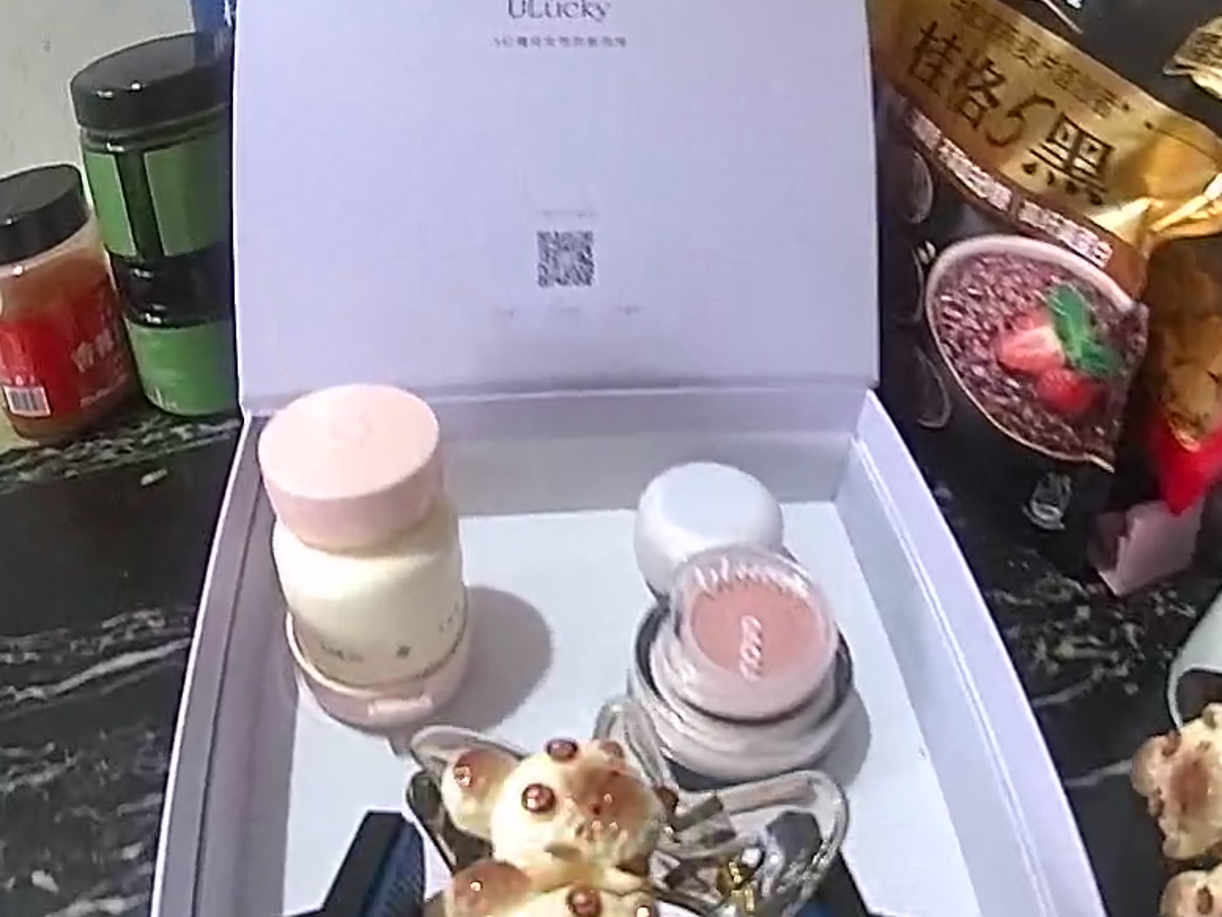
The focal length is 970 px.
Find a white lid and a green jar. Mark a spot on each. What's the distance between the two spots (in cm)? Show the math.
White lid: at (709, 511), depth ≈ 31.6 cm
Green jar: at (155, 230), depth ≈ 32.6 cm
Difference across the image ≈ 23.3 cm
Depth difference = 32.6 - 31.6 = 1.0 cm
Total distance = sqrt(difference across the image^2 + depth difference^2) = sqrt(23.3^2 + 1.0^2) = 23.3 cm
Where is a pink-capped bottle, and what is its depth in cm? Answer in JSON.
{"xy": [364, 550], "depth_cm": 25.3}
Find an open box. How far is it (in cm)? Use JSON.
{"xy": [961, 653], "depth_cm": 27.8}
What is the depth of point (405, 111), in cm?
29.3
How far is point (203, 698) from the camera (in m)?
0.25
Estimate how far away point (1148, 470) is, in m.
0.33
